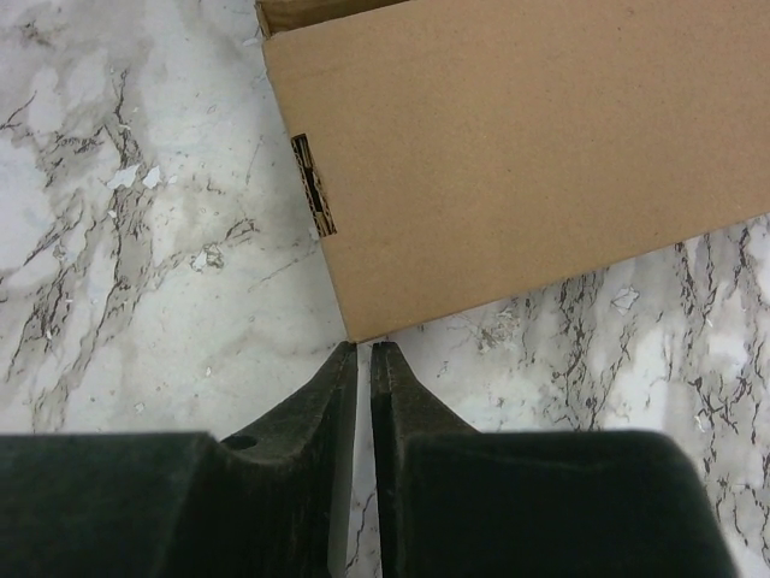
How far ahead along the tool axis is the cardboard at (503,147) from the TCP (centimeters)?
=> 3.6
The cardboard at (503,147), relative to the gripper: left side or right side?
=> right
